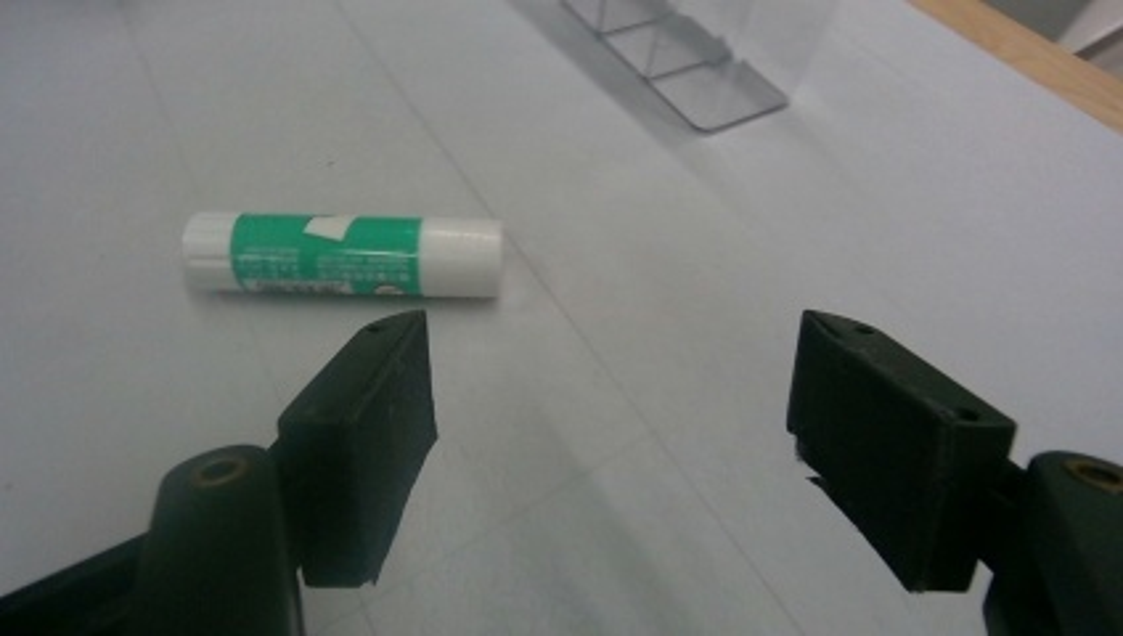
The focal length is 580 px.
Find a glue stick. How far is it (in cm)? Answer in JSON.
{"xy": [250, 253], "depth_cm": 17.3}
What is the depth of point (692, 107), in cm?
25.7
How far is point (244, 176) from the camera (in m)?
0.221
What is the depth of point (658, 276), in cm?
20.9
